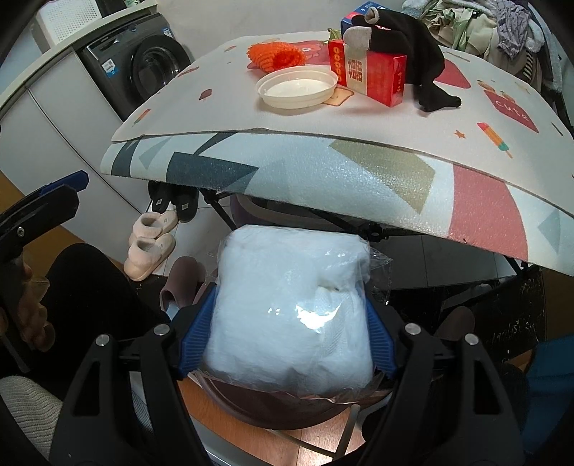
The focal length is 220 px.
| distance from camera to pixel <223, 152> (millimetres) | 195 |
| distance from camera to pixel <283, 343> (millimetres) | 82 |
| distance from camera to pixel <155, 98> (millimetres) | 360 |
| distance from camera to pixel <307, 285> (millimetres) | 97 |
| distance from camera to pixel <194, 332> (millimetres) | 76 |
